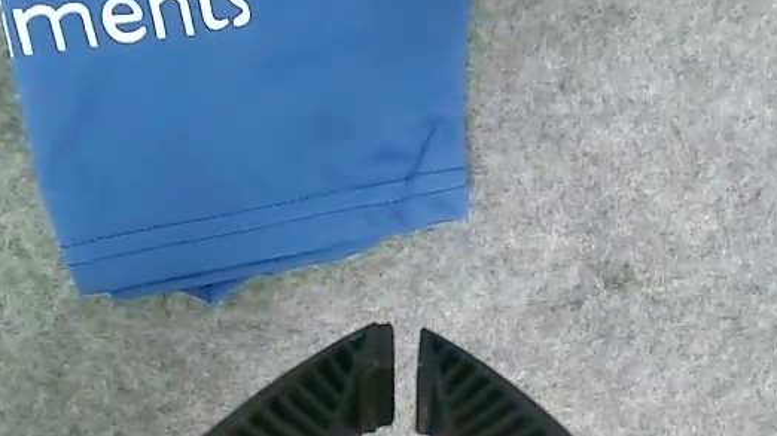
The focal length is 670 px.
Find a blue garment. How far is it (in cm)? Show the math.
Position in the image: (240, 49)
Opposite edges: (18, 89), (465, 89)
Apparent size = 465 − 18 = 447 px
Real size ≈ 13.7 cm
Depth = focal length × real size / apparent size = 670 × 13.7 / 447 = 20.5 cm
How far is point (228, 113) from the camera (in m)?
0.21
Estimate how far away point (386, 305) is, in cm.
26.1
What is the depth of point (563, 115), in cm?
25.5
